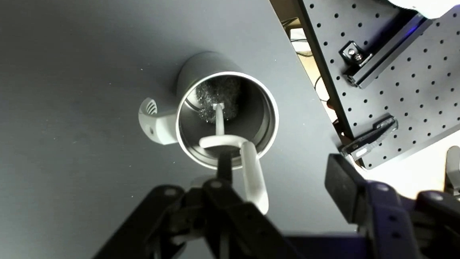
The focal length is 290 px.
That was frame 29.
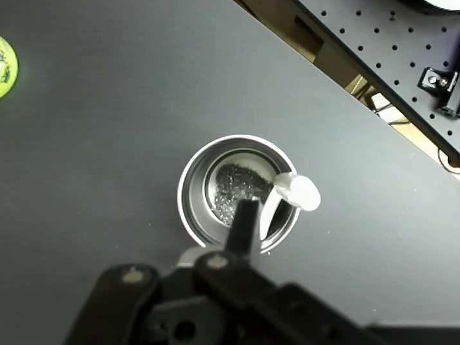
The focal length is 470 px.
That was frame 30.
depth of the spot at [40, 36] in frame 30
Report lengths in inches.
Roughly 22.3 in from the viewpoint.
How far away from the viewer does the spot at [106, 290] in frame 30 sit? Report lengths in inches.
Somewhere near 4.3 in.
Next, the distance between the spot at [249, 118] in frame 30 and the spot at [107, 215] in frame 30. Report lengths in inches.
It's about 7.6 in.
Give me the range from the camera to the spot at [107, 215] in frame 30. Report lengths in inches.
22.1 in from the camera.
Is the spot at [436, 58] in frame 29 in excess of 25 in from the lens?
no
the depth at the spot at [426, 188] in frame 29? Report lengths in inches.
Close to 60.9 in.
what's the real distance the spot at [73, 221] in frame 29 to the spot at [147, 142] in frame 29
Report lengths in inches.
7.7 in or so.
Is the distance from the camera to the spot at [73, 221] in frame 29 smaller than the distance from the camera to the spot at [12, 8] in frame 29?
no
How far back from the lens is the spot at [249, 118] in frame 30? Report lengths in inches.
The depth is 21.9 in.
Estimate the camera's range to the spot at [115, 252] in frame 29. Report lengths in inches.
Maybe 3.3 in.
